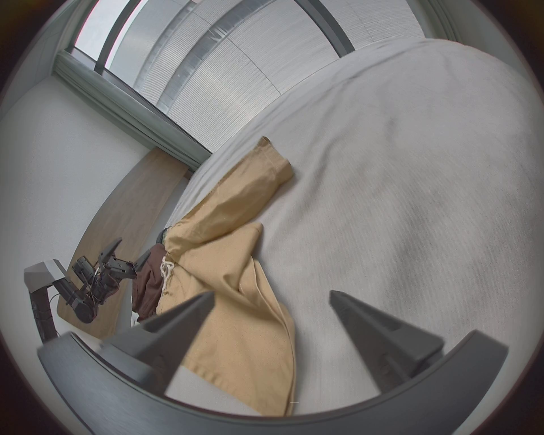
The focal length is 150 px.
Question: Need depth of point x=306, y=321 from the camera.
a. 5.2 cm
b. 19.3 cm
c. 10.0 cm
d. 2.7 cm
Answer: c. 10.0 cm

